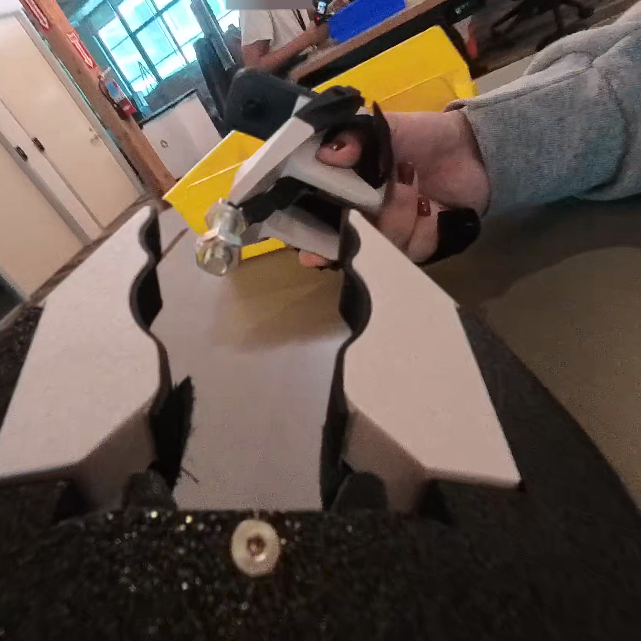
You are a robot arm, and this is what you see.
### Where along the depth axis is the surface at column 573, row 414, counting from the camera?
The surface at column 573, row 414 sits about 20.4 cm away.

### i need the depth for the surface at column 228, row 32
The surface at column 228, row 32 sits about 190.5 cm away.

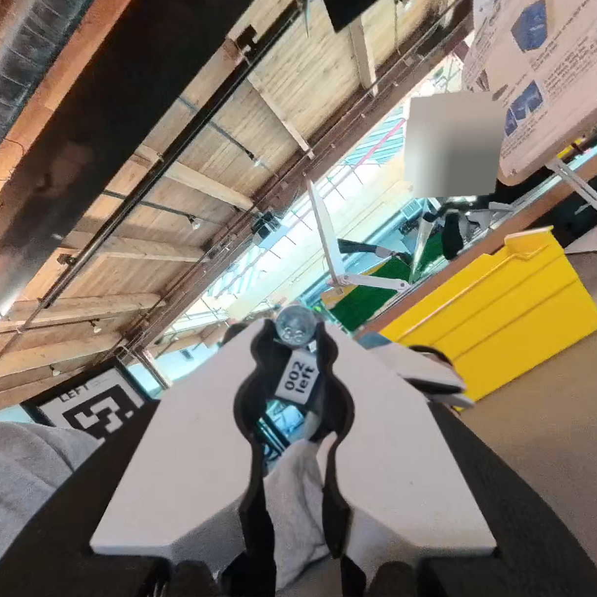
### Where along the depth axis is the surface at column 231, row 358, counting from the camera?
The surface at column 231, row 358 sits about 10.9 cm away.

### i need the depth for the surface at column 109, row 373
The surface at column 109, row 373 sits about 96.9 cm away.

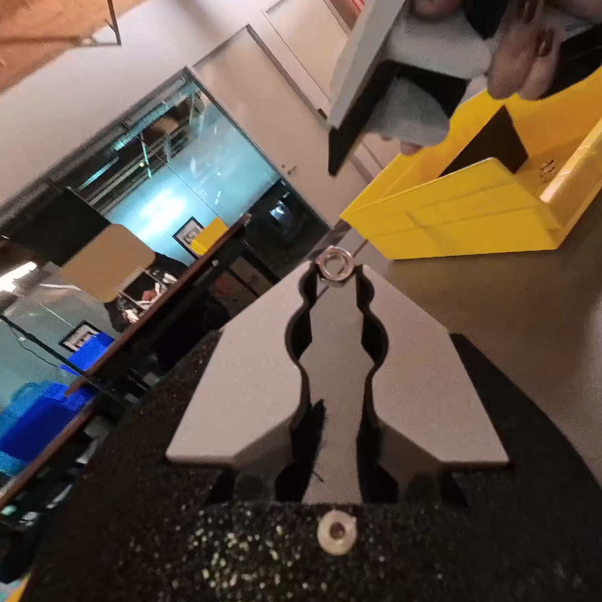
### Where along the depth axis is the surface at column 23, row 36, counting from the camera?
The surface at column 23, row 36 sits about 326.7 cm away.

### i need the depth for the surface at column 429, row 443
The surface at column 429, row 443 sits about 6.4 cm away.

